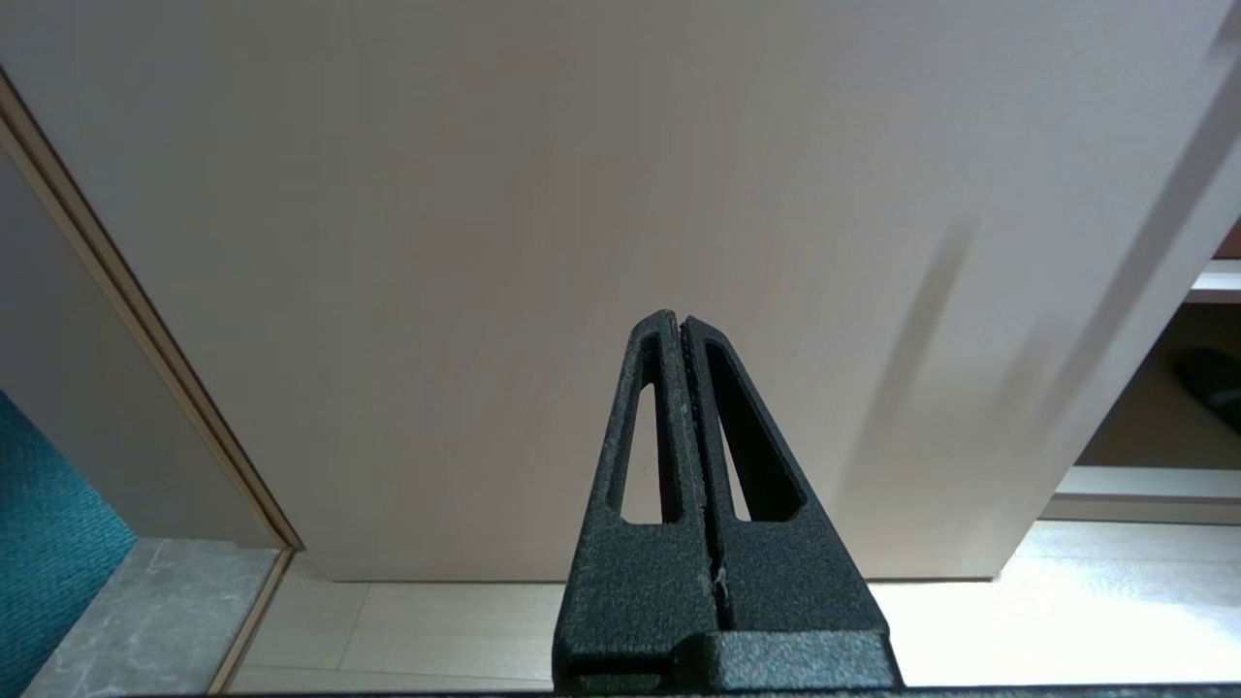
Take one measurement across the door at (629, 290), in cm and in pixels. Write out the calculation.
True size ≈ 93.2 cm
Opposite edges: (146, 290), (1184, 290)
Apparent size = 1184 - 146 = 1038 px
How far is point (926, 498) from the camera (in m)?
0.750
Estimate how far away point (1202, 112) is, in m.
0.458
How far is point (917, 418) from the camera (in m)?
0.662
